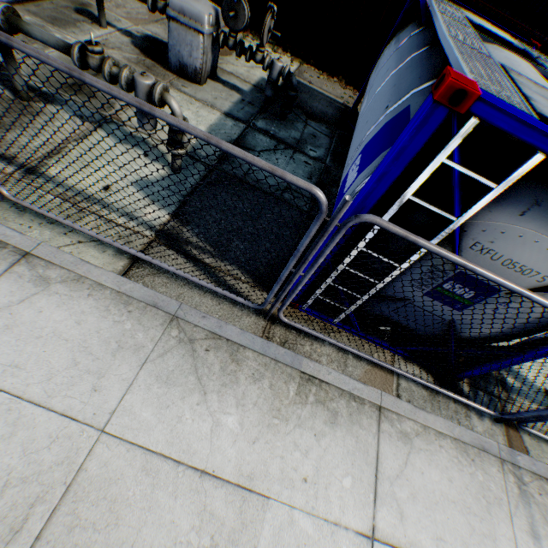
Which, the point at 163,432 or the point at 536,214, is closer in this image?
the point at 536,214

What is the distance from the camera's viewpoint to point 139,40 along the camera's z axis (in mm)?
6867

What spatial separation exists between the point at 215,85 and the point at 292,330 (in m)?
6.49

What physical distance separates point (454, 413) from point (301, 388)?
2.35 m

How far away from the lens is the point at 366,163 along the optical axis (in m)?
3.07

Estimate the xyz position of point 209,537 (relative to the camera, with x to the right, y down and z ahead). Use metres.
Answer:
(-0.58, 2.36, 2.46)

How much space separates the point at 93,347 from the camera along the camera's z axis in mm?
2977

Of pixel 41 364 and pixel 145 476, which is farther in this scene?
pixel 41 364

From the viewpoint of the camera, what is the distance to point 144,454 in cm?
263

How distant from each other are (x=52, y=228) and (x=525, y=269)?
17.3ft

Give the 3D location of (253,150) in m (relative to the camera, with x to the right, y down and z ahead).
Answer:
(-0.45, -2.64, 5.85)

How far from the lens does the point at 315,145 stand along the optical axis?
267 inches

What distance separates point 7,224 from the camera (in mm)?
3396

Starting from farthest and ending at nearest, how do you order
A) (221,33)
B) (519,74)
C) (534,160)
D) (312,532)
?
(221,33) > (519,74) > (312,532) > (534,160)

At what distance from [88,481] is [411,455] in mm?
3516

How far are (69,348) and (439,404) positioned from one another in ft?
15.7

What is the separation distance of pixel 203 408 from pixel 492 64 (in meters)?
4.65

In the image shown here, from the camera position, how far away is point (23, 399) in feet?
8.44

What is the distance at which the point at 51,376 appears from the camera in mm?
2730

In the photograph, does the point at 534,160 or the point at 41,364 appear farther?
the point at 41,364

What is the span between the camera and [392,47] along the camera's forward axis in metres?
5.80

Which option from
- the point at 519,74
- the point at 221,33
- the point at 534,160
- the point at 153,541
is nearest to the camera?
the point at 534,160

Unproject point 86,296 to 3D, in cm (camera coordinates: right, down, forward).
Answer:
(-221, 27, 323)
